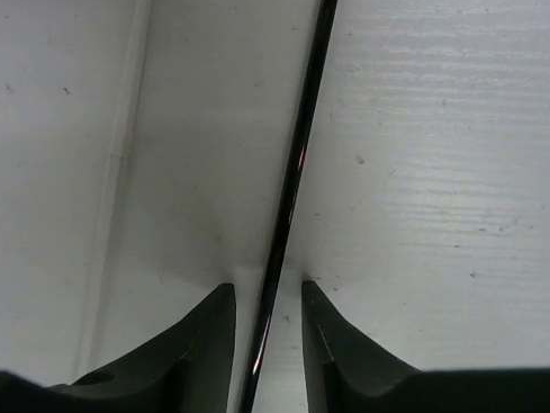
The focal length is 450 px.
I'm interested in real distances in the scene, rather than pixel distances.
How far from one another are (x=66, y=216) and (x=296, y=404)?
11.4cm

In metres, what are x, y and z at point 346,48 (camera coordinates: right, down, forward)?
(0.018, -0.039, 0.111)

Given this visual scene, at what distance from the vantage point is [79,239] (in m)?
0.144

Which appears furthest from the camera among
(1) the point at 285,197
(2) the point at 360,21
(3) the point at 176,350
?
(1) the point at 285,197

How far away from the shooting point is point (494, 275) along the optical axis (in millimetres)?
141

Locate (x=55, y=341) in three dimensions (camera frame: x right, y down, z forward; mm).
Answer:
(-84, 52, 168)

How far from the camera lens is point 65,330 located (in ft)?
0.540

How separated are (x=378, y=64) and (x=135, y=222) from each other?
0.084m

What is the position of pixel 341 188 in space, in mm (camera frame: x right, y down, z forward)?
(19, -5, 130)

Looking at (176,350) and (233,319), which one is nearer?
(176,350)

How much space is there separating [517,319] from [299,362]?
0.080 metres

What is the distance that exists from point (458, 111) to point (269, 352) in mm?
105

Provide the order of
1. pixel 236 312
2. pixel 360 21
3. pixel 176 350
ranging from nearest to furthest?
pixel 176 350 → pixel 360 21 → pixel 236 312

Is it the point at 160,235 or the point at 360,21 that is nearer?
the point at 360,21

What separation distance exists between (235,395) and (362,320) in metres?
0.064

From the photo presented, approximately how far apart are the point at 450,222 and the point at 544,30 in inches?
2.16

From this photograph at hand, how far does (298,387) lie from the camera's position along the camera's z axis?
0.173 m

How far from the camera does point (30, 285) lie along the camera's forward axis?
0.506 ft

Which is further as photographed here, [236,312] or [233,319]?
[236,312]

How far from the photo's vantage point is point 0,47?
115 mm

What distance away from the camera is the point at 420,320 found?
0.501 ft

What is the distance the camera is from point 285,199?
13.2 centimetres

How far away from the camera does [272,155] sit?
0.126 m
